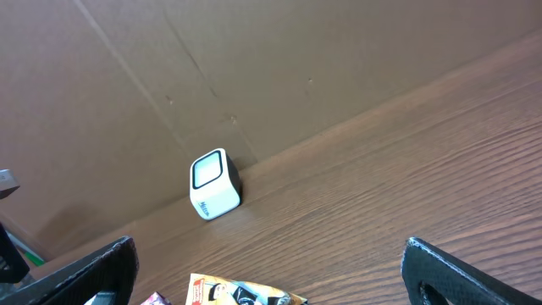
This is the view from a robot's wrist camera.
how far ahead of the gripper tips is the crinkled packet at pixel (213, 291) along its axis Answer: To be level with the crinkled packet at pixel (213, 291), the gripper must still advance 12.5 centimeters.
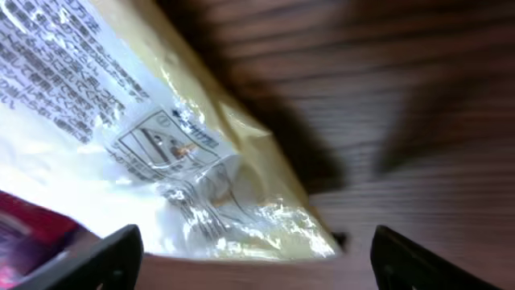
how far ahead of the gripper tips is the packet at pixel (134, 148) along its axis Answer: To be level with the packet at pixel (134, 148), the gripper must still advance 2.0 centimeters.
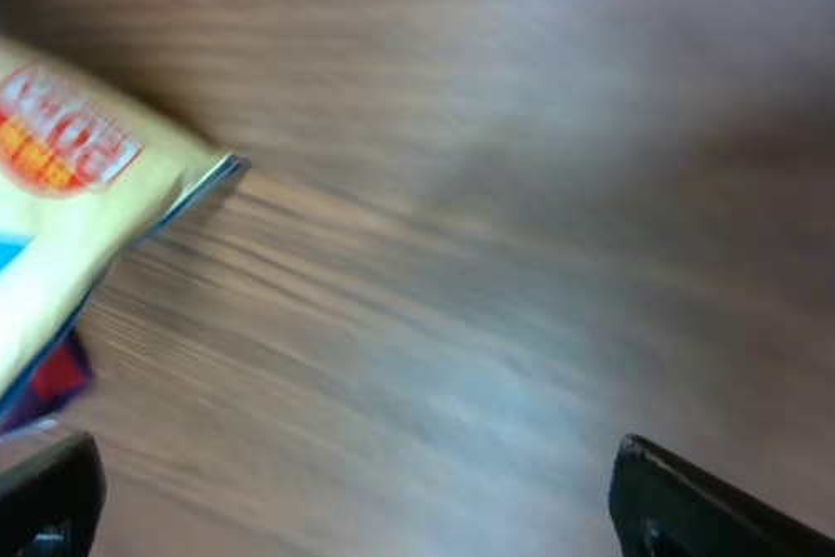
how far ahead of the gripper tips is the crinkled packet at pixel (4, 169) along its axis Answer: To be level with the crinkled packet at pixel (4, 169), the gripper must still advance 9.3 centimeters.
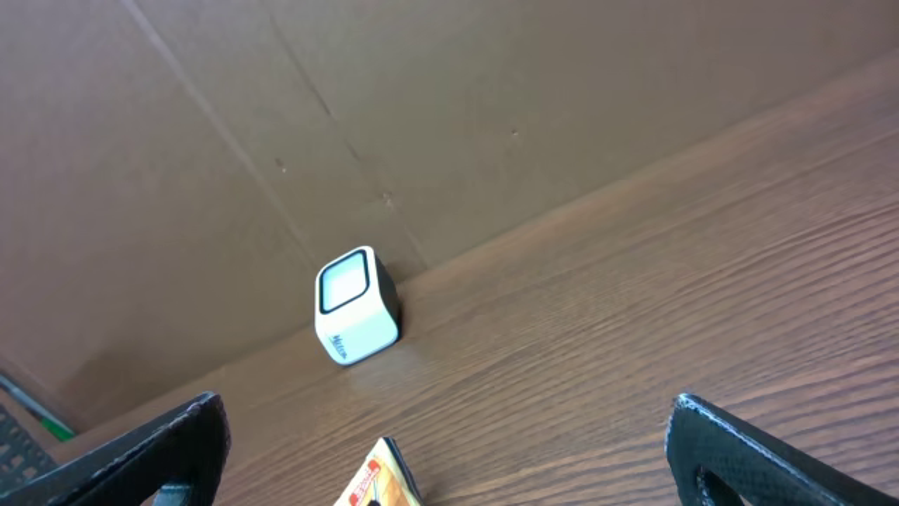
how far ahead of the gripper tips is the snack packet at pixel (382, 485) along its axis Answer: To be level with the snack packet at pixel (382, 485), the gripper must still advance 11.5 centimeters.
